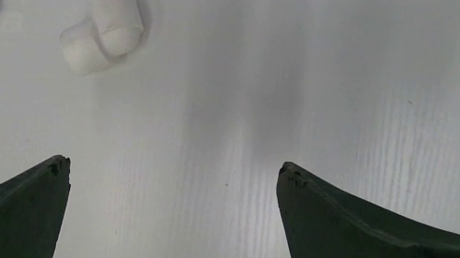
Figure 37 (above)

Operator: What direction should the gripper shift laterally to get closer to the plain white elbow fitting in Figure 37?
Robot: Left.
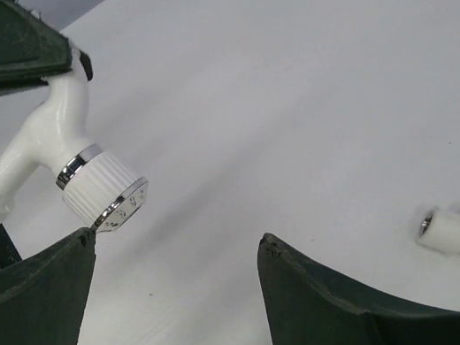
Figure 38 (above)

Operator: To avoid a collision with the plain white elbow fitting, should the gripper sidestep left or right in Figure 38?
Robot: Left.
